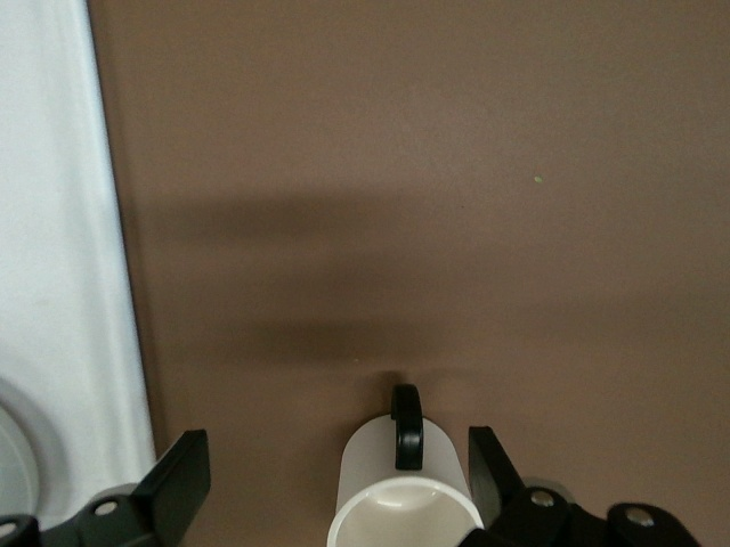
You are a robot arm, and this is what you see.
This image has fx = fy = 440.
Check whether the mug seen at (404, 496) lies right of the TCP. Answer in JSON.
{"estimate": true}
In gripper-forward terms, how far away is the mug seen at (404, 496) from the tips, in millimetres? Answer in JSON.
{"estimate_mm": 159}
